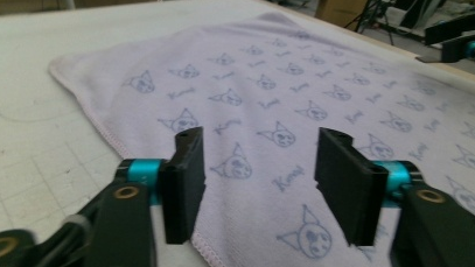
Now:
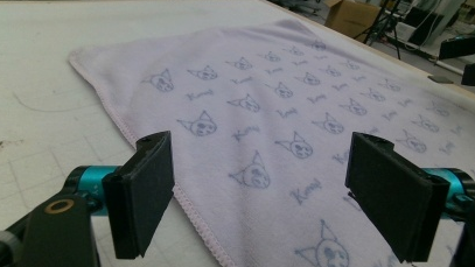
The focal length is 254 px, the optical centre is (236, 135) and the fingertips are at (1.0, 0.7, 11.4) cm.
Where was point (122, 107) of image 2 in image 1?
[103, 111]
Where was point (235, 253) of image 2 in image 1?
[216, 243]
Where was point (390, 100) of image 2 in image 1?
[375, 83]
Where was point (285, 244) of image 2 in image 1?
[266, 231]
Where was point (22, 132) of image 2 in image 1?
[3, 143]
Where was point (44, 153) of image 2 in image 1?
[26, 162]
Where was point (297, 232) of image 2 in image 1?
[278, 218]
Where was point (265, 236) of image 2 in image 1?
[246, 224]
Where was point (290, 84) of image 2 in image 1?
[272, 75]
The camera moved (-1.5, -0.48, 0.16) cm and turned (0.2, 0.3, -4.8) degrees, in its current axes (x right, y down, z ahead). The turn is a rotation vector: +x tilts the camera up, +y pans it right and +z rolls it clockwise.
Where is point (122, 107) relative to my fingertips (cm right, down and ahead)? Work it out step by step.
Match in image 1: (103, 111)
Lens distortion: small
Without the rotation = (103, 111) rotated by (-0.2, -0.3, 4.8) degrees = (104, 101)
Shift in x = 104 - 122 = -18 px
Pixels from centre = 104 - 236 = -132 px
Depth = (focal length × move right - pixels from centre × move ahead) / shift = (254 × (-1.5) - (-132) × 0.16) / (-18) = (-381 - (-21.12)) / (-18) = -359.88 / (-18) = 20.0 cm
Right of the camera = (x - centre x) × depth / focal length = (122 - 236) × 20.0 / 254 = -9.0 cm
Down from the camera = (y - centre y) × depth / focal length = (107 - 135) × 20.0 / 254 = -2.2 cm
From the fingertips = (right, down, depth) - fingertips = (-9.0, -2.2, 20.0) - (1.0, 0.7, 11.4) = (-10.0, -2.9, 8.6) cm
Is that point where the fingertips would close? no
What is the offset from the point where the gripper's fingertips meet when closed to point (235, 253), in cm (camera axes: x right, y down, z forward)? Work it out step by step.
Match in image 1: (216, 243)
Lens distortion: small
Without the rotation = (216, 243) rotated by (-0.2, -0.3, 4.8) degrees = (206, 242)
Shift in x = 206 - 235 = -29 px
Pixels from centre = 206 - 236 = -30 px
Depth = (focal length × move right - pixels from centre × move ahead) / shift = (254 × (-1.5) - (-30) × 0.16) / (-29) = (-381 - (-4.8)) / (-29) = -376.2 / (-29) = 13.0 cm
Right of the camera = (x - centre x) × depth / focal length = (235 - 236) × 13.0 / 254 = -0.1 cm
Down from the camera = (y - centre y) × depth / focal length = (253 - 135) × 13.0 / 254 = 6.0 cm
From the fingertips = (right, down, depth) - fingertips = (-0.1, 6.0, 13.0) - (1.0, 0.7, 11.4) = (-1.1, 5.3, 1.6) cm
Is that point where the fingertips would close? no
